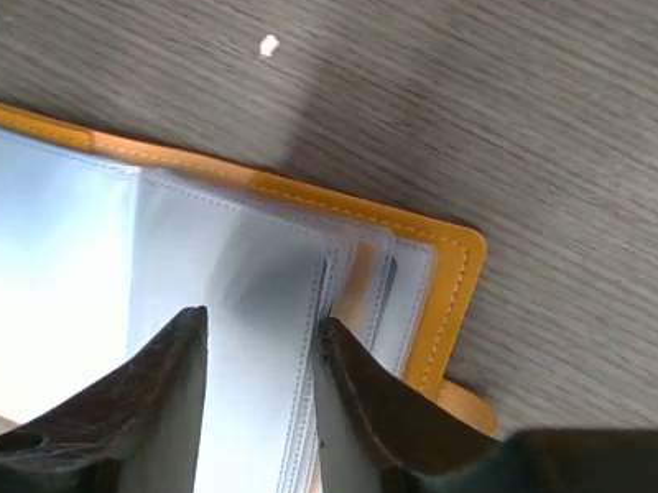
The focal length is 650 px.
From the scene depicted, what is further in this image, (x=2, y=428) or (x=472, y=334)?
(x=2, y=428)

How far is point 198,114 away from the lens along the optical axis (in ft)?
0.515

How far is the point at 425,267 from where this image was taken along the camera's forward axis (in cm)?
15.4

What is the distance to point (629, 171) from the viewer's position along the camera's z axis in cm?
14.3

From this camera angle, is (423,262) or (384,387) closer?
(384,387)

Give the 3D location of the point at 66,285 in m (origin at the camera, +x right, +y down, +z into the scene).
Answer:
(-0.074, 0.011, 0.177)

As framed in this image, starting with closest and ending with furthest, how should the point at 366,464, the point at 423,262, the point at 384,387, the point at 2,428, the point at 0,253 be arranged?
the point at 366,464 < the point at 384,387 < the point at 423,262 < the point at 0,253 < the point at 2,428

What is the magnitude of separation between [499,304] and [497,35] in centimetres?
6.3

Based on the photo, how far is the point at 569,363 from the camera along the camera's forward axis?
16.2 centimetres

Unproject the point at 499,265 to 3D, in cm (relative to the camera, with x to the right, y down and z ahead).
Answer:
(4.0, 0.5, 15.6)

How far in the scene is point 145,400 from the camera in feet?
0.294

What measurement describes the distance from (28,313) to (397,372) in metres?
0.108

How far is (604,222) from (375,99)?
0.188 feet

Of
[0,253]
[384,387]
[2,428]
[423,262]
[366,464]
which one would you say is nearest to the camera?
[366,464]

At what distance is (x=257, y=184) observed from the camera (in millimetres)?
159

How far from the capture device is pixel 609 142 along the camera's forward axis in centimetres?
14.1

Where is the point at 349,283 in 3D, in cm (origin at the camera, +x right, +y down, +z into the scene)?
(0.5, 0.9, 15.3)

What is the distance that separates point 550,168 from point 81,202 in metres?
0.116

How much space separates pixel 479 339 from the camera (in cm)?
16.4

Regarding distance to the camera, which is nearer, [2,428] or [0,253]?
[0,253]

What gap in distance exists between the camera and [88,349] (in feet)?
0.600

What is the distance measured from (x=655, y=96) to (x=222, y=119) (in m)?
0.094

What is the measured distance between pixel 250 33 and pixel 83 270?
8.0 centimetres
